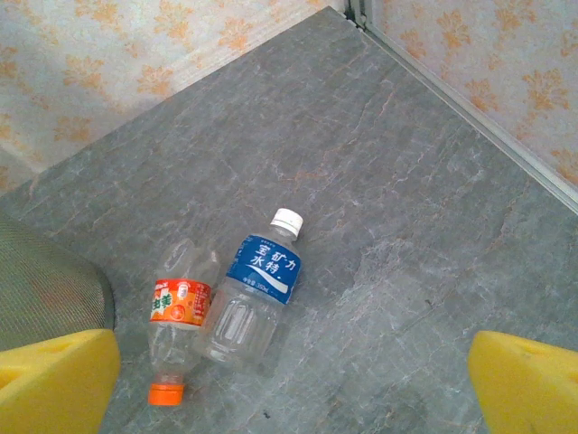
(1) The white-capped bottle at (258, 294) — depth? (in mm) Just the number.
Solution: 323
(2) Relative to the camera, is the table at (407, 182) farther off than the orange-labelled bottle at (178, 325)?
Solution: Yes.
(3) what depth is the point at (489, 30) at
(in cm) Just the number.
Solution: 39.4
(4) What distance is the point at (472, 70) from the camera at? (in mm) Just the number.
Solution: 452
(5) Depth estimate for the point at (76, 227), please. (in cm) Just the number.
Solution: 48.5
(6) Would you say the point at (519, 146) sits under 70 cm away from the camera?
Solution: Yes.
